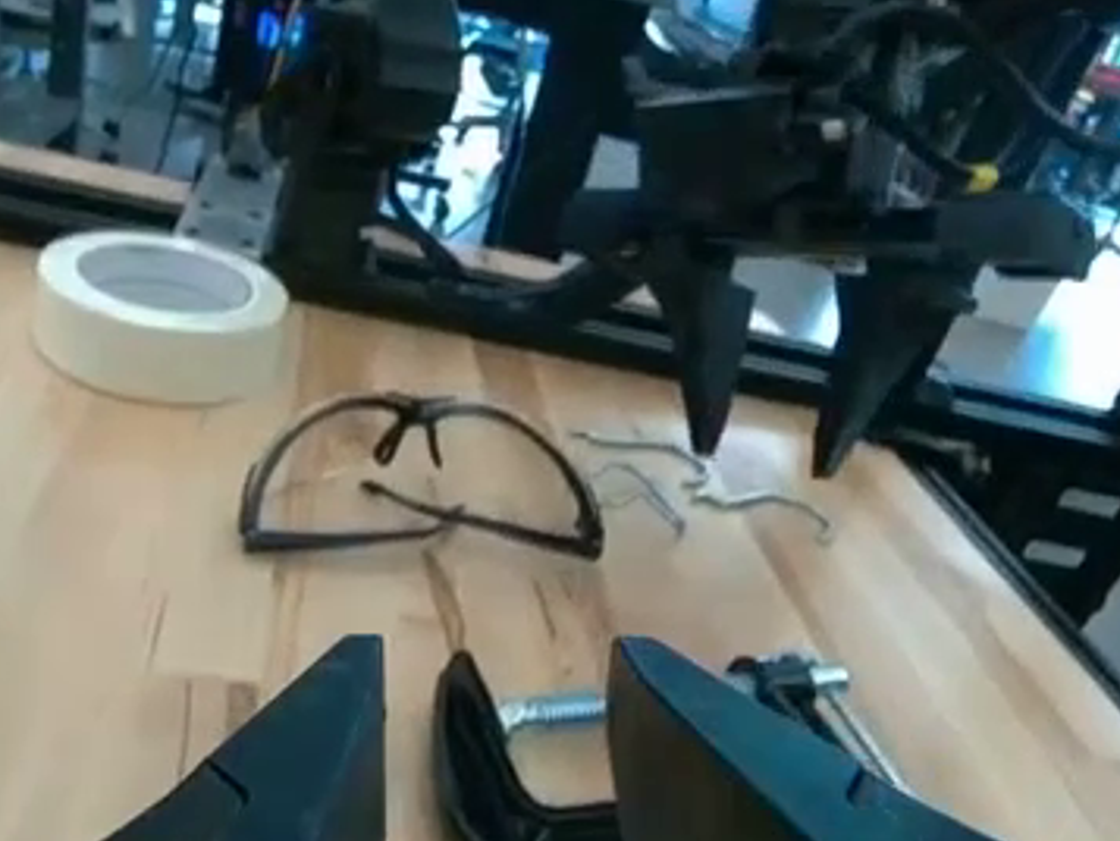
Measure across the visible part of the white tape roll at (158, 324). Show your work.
Physical span ≈ 10.9 cm
Opposite edges: (37, 306), (284, 329)
Apparent span = sqrt((284 - 37)^2 + (329 - 306)^2) = 248 px
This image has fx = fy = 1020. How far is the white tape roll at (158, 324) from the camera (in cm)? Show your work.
Distance from the camera = focal length * physical span / apparent span = 1020 * 10.9 / 248 = 44.8 cm
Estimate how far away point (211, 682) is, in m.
0.315
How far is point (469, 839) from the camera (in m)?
0.272
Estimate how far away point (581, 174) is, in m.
1.079
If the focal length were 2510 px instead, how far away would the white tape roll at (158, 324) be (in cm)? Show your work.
Distance from the camera = focal length * physical span / apparent span = 2510 * 10.9 / 248 = 110.3 cm
